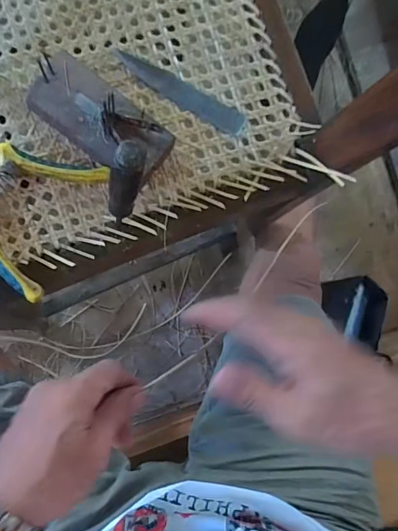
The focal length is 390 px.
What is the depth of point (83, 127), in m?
0.339
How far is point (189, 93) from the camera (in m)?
0.371
